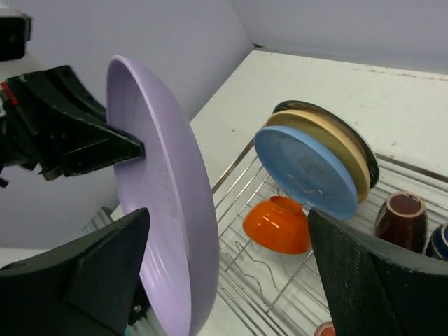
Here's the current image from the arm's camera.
Of the orange bowl at <276, 223> and the dish rack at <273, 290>, the one closer to the gripper's fingertips is the orange bowl.
Of the blue plate at <304, 167> and the yellow plate at <316, 126>, the one closer to the gripper's fingertips is the yellow plate.
In this image, the maroon mug sits on the gripper's right.
